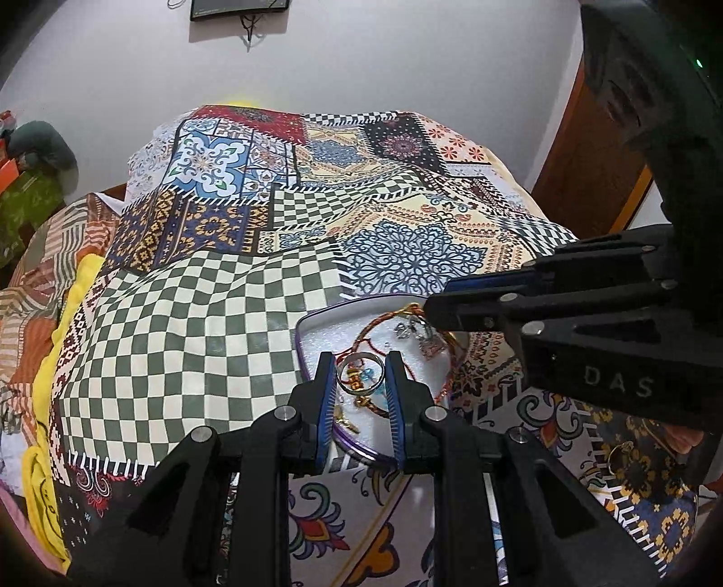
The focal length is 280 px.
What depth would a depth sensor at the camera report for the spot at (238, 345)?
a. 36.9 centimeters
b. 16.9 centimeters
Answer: b
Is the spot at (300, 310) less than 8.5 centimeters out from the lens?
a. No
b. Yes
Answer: a
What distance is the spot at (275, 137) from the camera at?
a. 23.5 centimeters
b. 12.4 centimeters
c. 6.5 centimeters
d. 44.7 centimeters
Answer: d
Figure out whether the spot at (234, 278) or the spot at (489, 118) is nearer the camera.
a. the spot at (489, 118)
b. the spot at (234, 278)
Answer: b
